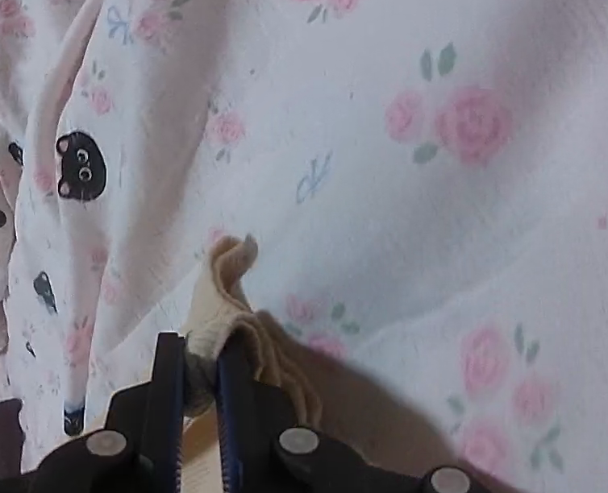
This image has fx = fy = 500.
1. Can you tell how far point (389, 136) is from the camera, in cm? Digits only.
9.1
2. From the camera's point of view, is point (336, 44) more than 23 cm away?
No
3. Find the depth of point (417, 344). (Unit: cm) Digits only.
9.0
4. Quick check: how far is point (336, 44) from point (179, 156), in cm? Digits only.
6.5
5. Q: distance between point (141, 134) and point (324, 39), in cm? Digits only.
6.6
